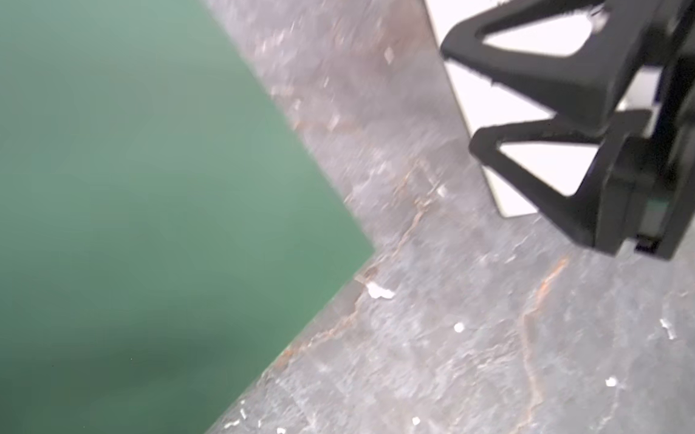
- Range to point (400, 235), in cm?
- about 23.5 centimeters
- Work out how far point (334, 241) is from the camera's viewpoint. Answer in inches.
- about 8.1 inches
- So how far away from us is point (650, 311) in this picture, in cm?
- about 37.2 centimeters
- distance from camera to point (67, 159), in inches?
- about 5.5 inches
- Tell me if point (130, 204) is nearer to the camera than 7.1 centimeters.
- no
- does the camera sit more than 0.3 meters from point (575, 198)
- no
